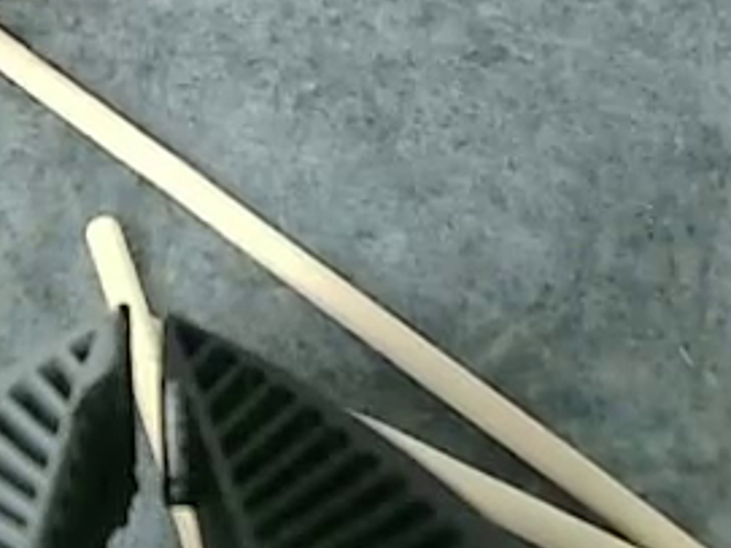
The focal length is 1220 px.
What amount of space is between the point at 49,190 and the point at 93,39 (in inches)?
0.88

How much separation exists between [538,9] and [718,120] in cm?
2.9

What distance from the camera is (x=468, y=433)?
160 mm

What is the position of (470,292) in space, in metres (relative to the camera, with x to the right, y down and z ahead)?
(0.014, 0.002, 0.165)

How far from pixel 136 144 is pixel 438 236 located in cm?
4.2

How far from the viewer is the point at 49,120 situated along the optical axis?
15.8cm

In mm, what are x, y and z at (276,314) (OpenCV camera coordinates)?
(-11, 5, 159)

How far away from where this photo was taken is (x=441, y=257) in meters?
0.17

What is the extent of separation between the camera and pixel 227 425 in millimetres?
106

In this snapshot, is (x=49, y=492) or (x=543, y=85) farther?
(x=543, y=85)

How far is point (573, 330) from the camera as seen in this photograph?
16.7cm

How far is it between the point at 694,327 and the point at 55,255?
85 millimetres

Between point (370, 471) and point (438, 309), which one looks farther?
point (438, 309)

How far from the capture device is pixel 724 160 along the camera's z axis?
176 millimetres

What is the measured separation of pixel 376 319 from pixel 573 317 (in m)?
0.03

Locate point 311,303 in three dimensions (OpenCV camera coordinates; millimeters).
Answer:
(-7, 4, 160)

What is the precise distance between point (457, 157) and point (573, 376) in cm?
3.2

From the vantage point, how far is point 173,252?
158 millimetres

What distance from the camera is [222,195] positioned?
0.16 m

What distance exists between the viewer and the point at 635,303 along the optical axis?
0.17 metres
